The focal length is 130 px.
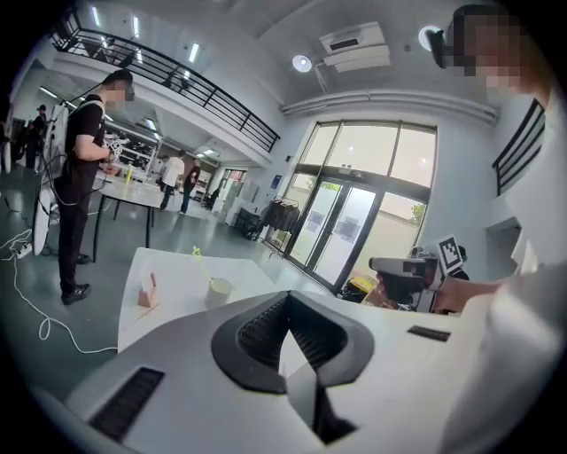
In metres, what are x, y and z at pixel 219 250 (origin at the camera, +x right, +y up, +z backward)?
(-1.320, -0.489, -2.492)

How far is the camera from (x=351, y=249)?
2.76 meters

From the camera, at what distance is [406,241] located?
209.6 centimetres

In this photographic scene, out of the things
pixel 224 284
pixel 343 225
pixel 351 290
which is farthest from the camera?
pixel 343 225

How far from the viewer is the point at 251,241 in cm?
388.6

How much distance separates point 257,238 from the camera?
4.10 metres

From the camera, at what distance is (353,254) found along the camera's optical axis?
270.0 cm

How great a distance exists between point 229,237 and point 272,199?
1.70 metres

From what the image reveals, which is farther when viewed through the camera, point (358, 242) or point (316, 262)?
point (316, 262)

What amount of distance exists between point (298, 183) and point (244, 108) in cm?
291.6

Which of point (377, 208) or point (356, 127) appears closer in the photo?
point (377, 208)

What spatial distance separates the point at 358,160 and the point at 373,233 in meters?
1.86

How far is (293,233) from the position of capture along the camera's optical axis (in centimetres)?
361.5

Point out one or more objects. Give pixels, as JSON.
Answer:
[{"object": "yellow-green star", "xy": [195, 252]}]

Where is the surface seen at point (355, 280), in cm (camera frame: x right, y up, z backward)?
(142.6, -111.1, -243.4)

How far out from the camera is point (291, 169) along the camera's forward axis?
13.312ft

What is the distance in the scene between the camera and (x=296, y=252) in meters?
3.60

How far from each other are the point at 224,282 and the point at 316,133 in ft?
16.99
